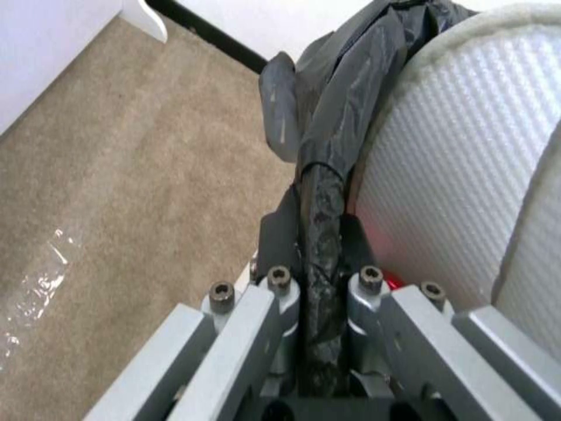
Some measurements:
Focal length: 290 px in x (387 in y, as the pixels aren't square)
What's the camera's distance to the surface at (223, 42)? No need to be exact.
968 millimetres
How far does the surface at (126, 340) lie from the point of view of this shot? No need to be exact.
489 millimetres
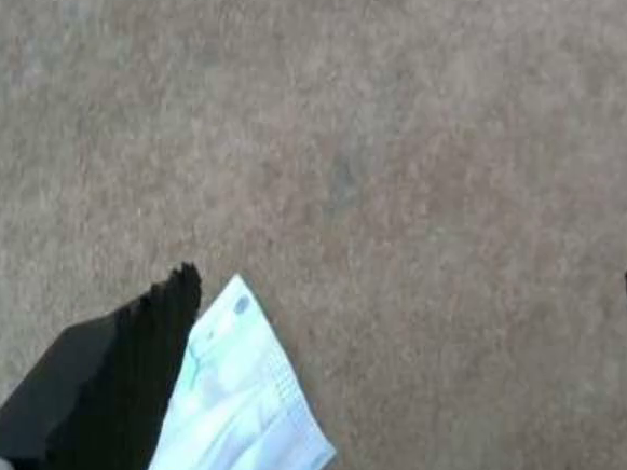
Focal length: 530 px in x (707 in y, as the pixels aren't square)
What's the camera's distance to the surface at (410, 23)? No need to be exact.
319 millimetres
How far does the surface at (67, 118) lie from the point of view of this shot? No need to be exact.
337 millimetres
